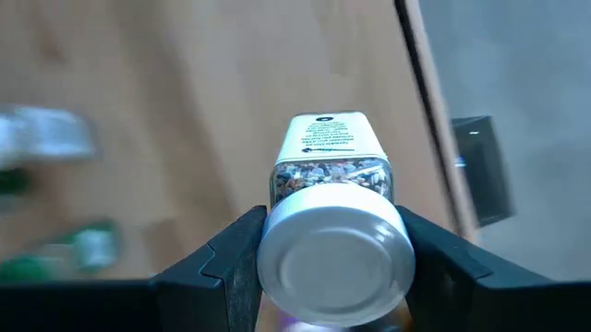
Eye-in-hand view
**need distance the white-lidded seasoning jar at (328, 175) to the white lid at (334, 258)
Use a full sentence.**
The distance of the white-lidded seasoning jar at (328, 175) from the white lid at (334, 258) is about 2.6 centimetres.

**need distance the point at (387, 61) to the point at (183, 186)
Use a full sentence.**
The distance of the point at (387, 61) from the point at (183, 186) is about 23.9 centimetres.

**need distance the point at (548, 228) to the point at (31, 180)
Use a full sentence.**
The distance of the point at (548, 228) from the point at (31, 180) is about 160.6 centimetres.

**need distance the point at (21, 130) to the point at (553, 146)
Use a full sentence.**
The distance of the point at (21, 130) from the point at (553, 146) is about 155.5 centimetres.

